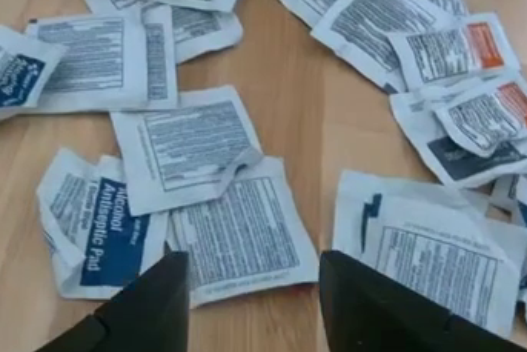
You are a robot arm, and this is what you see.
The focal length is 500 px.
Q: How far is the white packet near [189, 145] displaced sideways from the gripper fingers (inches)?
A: Something like 0.7 inches left.
